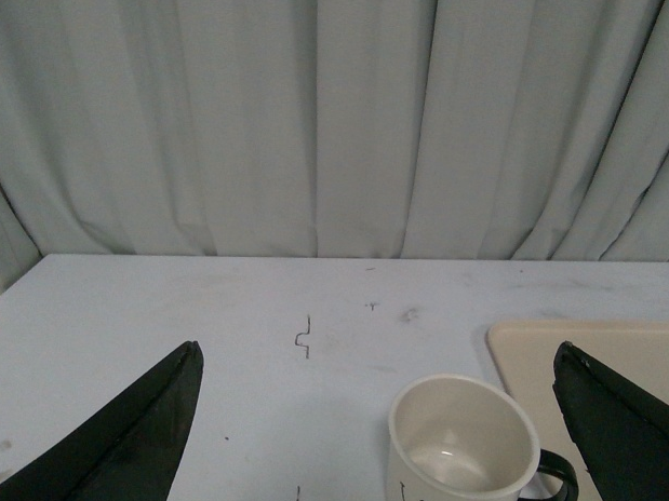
Operator: Where in the image do you see the white scuffed table, and how far from the camera (in inches)? Write "n/a" for anything that's not in the picture.
Robot: (x=202, y=314), 19.8 inches
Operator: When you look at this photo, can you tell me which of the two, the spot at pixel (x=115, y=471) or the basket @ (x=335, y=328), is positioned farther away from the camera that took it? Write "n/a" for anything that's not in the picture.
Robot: n/a
Operator: The spot at pixel (x=310, y=323) or the spot at pixel (x=597, y=253): which one is farther away from the camera?
Robot: The spot at pixel (x=597, y=253) is further.
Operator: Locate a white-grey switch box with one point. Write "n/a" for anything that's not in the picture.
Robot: n/a
